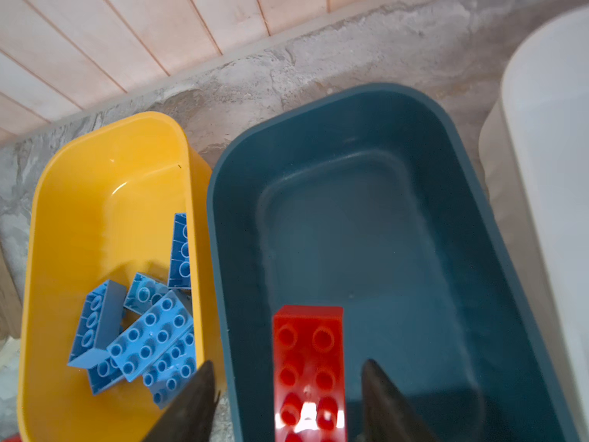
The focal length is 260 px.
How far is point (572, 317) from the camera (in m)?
0.119
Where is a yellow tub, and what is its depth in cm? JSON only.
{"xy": [129, 174], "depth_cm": 28.0}
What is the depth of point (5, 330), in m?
0.277
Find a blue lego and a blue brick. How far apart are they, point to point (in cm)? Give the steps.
Blue lego: at (101, 319), depth ≈ 22.3 cm
Blue brick: at (155, 331), depth ≈ 20.5 cm
Difference in the image plane ≈ 5.5 cm
Depth difference = 22.3 − 20.5 = 1.8 cm
Distance = √(difference in the image plane² + depth difference²) = √(5.5² + 1.8²) = 5.8 cm
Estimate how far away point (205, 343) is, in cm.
16.9
